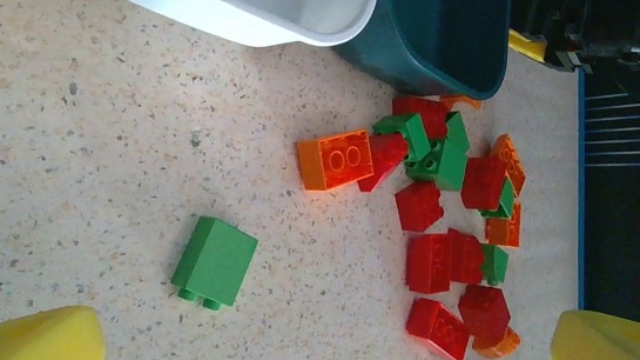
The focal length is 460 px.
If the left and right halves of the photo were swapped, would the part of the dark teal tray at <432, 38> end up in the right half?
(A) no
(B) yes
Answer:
(A)
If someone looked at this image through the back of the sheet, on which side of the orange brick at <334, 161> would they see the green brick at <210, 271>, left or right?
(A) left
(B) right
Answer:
(B)
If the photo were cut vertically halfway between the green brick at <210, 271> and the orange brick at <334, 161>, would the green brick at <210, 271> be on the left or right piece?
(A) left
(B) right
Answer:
(A)
